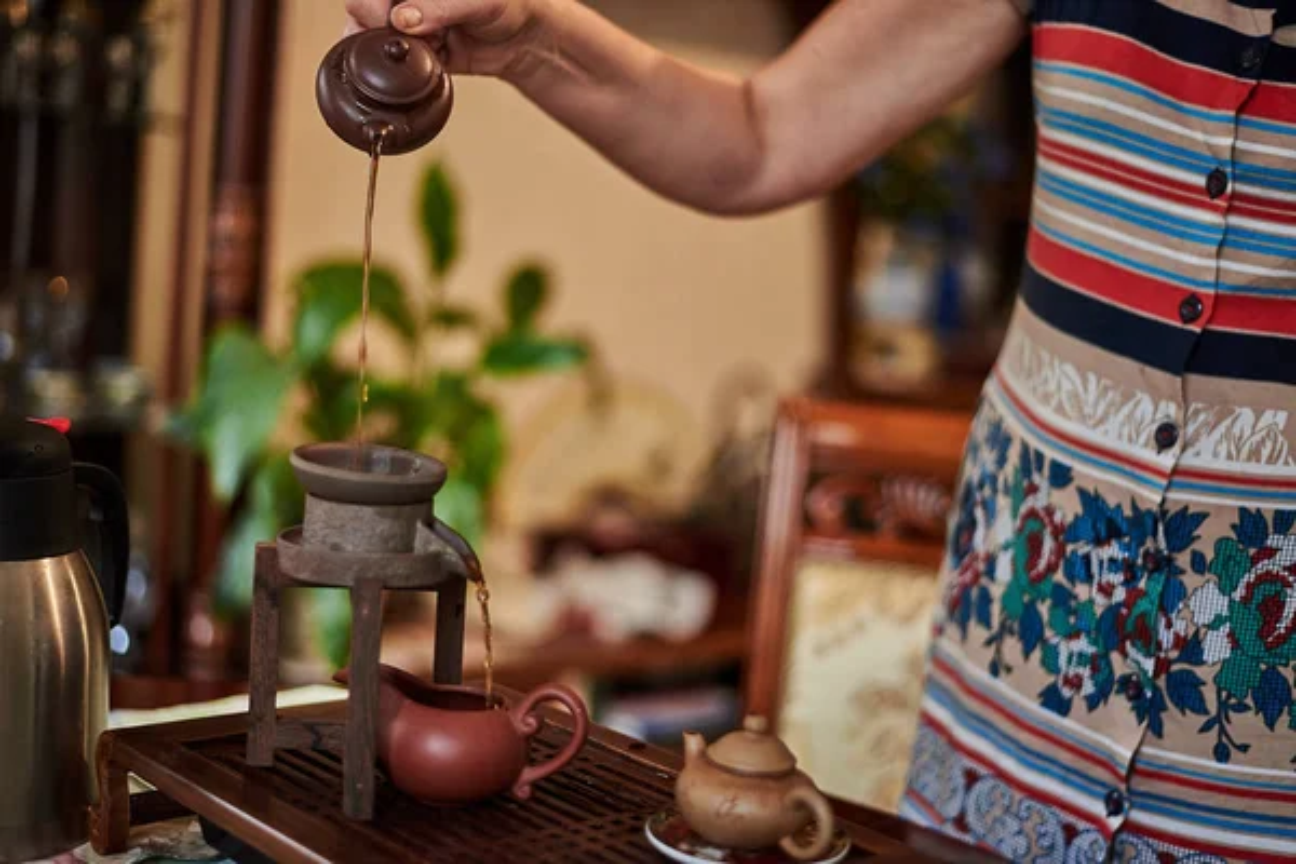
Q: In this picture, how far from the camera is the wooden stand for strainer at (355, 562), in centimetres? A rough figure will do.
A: 130 centimetres
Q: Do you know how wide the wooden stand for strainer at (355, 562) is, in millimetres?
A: 107 millimetres
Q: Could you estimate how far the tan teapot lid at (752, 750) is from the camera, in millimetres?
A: 1280 millimetres
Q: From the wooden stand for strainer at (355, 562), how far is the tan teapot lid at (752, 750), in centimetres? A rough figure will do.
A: 22 centimetres
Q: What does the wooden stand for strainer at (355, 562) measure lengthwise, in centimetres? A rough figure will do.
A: 18 centimetres
